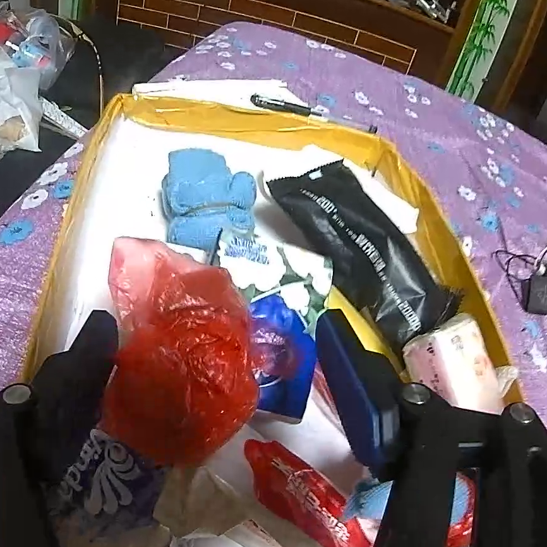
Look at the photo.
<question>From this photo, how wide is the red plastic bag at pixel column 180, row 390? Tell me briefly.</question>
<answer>Close to 3.5 centimetres.</answer>
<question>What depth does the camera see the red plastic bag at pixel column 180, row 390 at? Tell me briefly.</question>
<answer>9.3 centimetres.</answer>
